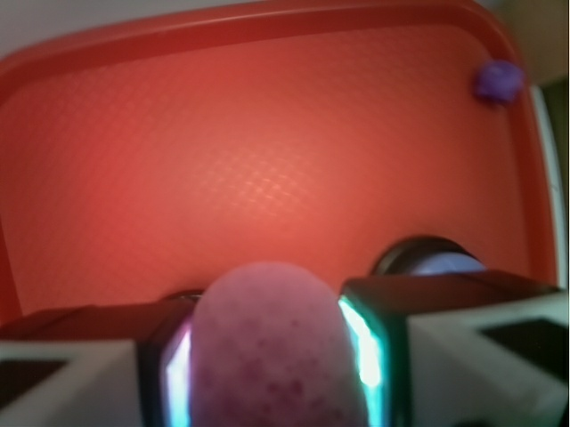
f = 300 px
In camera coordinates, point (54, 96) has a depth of 17.7 cm.
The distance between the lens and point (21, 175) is 17.7 cm.
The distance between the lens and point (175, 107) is 18.6 cm.
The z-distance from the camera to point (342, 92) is 19.7 cm.
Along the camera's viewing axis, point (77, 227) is 18.2 cm out.
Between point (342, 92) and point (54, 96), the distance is 18.9 cm.
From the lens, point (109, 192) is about 18.4 cm away.
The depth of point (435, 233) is 20.6 cm.
